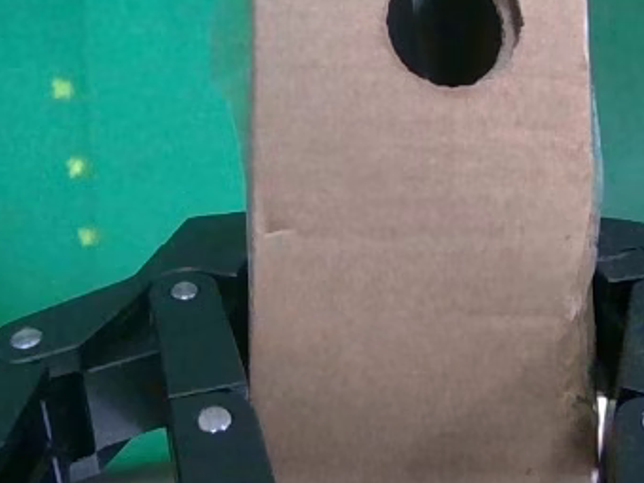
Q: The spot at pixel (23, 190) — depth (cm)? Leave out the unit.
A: 55.5
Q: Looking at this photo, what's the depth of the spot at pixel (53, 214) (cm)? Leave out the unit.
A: 55.6
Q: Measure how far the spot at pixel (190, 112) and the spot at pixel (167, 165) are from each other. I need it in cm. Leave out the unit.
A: 4.0
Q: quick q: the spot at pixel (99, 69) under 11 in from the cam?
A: No.
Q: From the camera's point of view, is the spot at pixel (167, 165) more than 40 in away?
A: No.
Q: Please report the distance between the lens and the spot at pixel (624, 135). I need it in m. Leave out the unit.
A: 0.626
